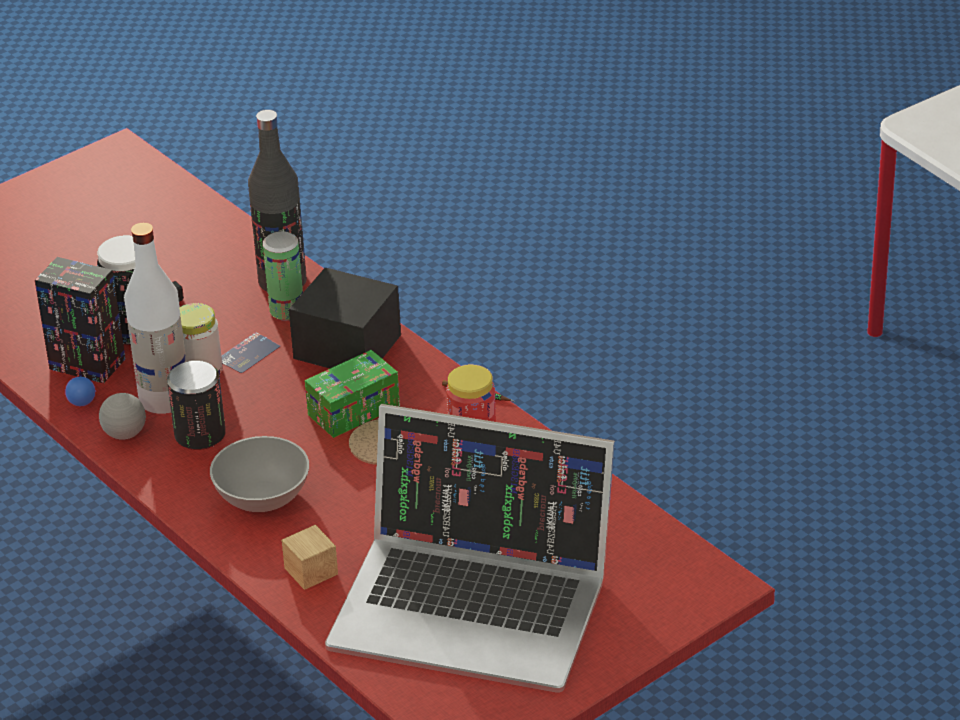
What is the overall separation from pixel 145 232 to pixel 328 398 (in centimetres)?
35.0

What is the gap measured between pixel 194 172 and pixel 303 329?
1.620 meters

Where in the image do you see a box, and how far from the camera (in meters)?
[80, 319], 3.787 meters

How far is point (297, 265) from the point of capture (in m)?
3.908

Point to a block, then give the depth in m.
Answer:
[310, 557], 3.452 m

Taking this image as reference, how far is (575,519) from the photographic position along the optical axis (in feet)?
11.293

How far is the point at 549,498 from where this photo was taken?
3442 mm

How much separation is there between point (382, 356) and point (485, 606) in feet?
1.894

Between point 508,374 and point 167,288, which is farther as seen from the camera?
point 508,374

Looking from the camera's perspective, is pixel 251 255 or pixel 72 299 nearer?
pixel 72 299

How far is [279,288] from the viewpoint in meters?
3.917

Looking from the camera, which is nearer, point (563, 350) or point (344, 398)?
point (344, 398)

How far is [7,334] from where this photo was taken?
3953 mm

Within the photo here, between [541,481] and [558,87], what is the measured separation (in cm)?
229.2

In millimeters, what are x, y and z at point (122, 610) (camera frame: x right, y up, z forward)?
(-597, -418, 4338)

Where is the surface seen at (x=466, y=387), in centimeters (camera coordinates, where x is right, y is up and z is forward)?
(-1.9, -3.8, 361.3)

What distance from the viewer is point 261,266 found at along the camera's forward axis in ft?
13.108

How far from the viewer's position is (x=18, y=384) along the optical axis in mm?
3854

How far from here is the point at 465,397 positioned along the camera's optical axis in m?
3.613
